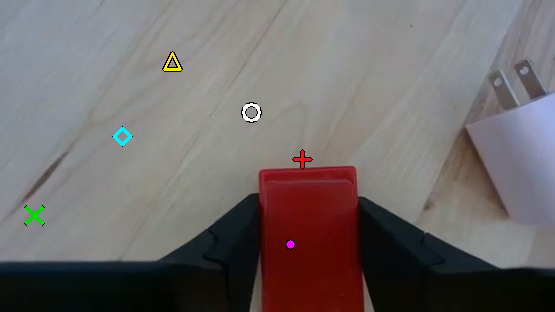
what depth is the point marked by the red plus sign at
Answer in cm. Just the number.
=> 11.6
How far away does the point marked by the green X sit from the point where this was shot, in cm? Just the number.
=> 10.7
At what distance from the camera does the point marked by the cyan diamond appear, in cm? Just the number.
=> 11.4
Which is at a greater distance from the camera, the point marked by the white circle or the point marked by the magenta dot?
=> point marked by the white circle
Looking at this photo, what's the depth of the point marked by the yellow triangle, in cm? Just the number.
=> 11.9
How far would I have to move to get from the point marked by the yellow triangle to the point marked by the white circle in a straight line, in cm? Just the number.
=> 4.1
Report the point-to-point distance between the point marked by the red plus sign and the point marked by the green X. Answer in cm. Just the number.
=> 10.7
